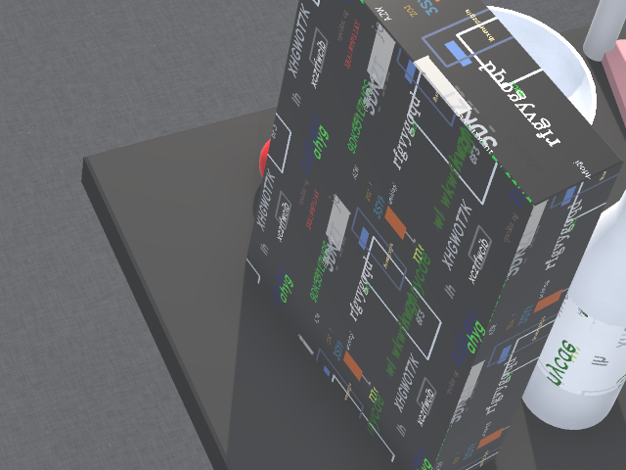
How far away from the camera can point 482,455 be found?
3.973 feet

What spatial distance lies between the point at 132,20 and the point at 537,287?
50.66 inches

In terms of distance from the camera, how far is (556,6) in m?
2.38

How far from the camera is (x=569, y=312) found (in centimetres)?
116.9

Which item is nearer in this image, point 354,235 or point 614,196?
point 354,235

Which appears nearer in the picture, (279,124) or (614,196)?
(279,124)

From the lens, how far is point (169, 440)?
198.0 centimetres

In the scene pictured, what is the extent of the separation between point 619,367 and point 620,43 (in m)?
0.31

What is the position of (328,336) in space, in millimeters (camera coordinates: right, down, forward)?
(9, 60, 1222)

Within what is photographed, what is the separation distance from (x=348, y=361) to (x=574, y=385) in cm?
13.2

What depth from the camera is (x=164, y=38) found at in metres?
2.27

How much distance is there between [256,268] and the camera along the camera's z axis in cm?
127.1

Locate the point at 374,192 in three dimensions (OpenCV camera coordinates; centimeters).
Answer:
(3.2, -2.3, 110.1)

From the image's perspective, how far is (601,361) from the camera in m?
1.19

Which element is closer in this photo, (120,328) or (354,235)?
(354,235)

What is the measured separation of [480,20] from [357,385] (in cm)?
27.2

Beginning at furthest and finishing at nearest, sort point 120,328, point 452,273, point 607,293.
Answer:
1. point 120,328
2. point 607,293
3. point 452,273

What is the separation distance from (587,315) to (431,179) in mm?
164

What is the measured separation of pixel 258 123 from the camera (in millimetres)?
1351

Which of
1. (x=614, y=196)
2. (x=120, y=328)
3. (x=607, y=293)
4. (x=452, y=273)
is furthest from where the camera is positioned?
(x=120, y=328)

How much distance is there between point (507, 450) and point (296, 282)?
16.0 centimetres

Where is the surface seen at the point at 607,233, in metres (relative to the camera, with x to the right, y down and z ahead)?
(0.160, -0.001, 1.125)

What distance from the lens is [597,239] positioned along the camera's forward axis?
113.3 centimetres
